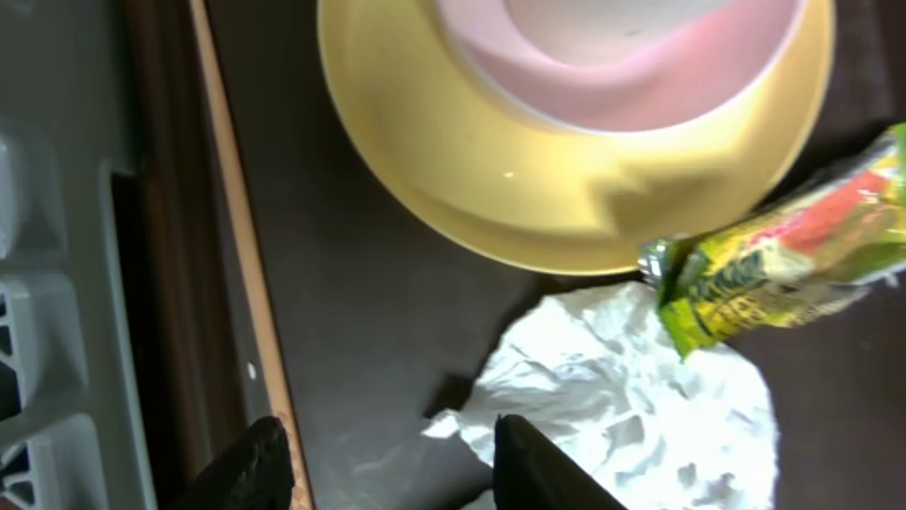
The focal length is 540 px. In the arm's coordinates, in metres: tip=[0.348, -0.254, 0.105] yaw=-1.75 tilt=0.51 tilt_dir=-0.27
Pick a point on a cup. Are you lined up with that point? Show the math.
Cup: pixel (596, 5)
Spot straight below the gripper: (368, 359)
Error right in the image ≈ 0.061 m
Error up in the image ≈ 0.106 m
Image right, in the arm's axes = (cos(yaw), sin(yaw)) = (cos(-1.75), sin(-1.75)) = (-0.178, -0.984)
Image up, in the arm's axes = (-sin(yaw), cos(yaw)) = (0.984, -0.178)
Move = error right * image right + error up * image up = 0.061 * (-0.178, -0.984) + 0.106 * (0.984, -0.178) = (0.093, -0.079) m
New position = tip + move = (0.348, -0.254) + (0.093, -0.079) = (0.441, -0.333) m
Length of the move = sqrt(0.093^2 + (-0.079)^2) = 0.122 m
Lined up (within 0.02 m)? 0.122 >= 0.02, so no
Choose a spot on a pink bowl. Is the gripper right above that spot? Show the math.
Pink bowl: pixel (654, 91)
Spot straight below the gripper: (368, 359)
Error right in the image ≈ 0.096 m
Error up in the image ≈ 0.095 m
Image right, in the arm's axes = (cos(yaw), sin(yaw)) = (cos(-1.75), sin(-1.75)) = (-0.178, -0.984)
Image up, in the arm's axes = (-sin(yaw), cos(yaw)) = (0.984, -0.178)
Move = error right * image right + error up * image up = 0.096 * (-0.178, -0.984) + 0.095 * (0.984, -0.178) = (0.076, -0.111) m
New position = tip + move = (0.348, -0.254) + (0.076, -0.111) = (0.424, -0.365) m
Length of the move = sqrt(0.076^2 + (-0.111)^2) = 0.135 m
Lined up (within 0.02 m)? 0.135 >= 0.02, so no
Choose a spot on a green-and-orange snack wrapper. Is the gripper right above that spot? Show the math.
Green-and-orange snack wrapper: pixel (774, 271)
Spot straight below the gripper: (368, 359)
Error right in the image ≈ 0.150 m
Error up in the image ≈ 0.034 m
Image right, in the arm's axes = (cos(yaw), sin(yaw)) = (cos(-1.75), sin(-1.75)) = (-0.178, -0.984)
Image up, in the arm's axes = (-sin(yaw), cos(yaw)) = (0.984, -0.178)
Move = error right * image right + error up * image up = 0.150 * (-0.178, -0.984) + 0.034 * (0.984, -0.178) = (0.007, -0.154) m
New position = tip + move = (0.348, -0.254) + (0.007, -0.154) = (0.355, -0.408) m
Length of the move = sqrt(0.007^2 + (-0.154)^2) = 0.154 m
Lined up (within 0.02 m)? 0.154 >= 0.02, so no
